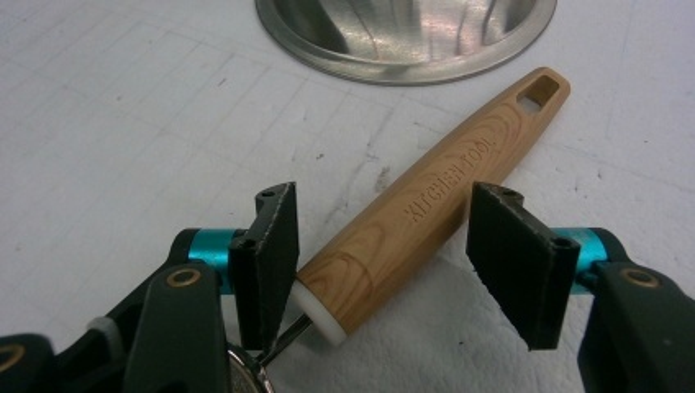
1. Which object has the greater depth, point (540, 287) or point (148, 135)?
1: point (540, 287)
2: point (148, 135)
2
2. Work out whether point (28, 87) or the handle seen at (435, 210) is the more distant one.
1: point (28, 87)
2: the handle seen at (435, 210)
1
3. Does point (182, 180) appear closer to the camera than point (359, 30) in this picture?
1: Yes
2: No
1
4. Guess how far point (138, 194) is from the lens.
1: 7.8 cm
2: 4.9 cm
3: 3.0 cm
4: 12.5 cm
4
5. Quick one: depth of point (177, 218)?
1: 47.9 cm
2: 12.0 cm
3: 95.9 cm
4: 24.0 cm
2
6. Point (148, 135) from the handle seen at (435, 210), distance?
1: 16.9 cm
2: 11.2 cm
2
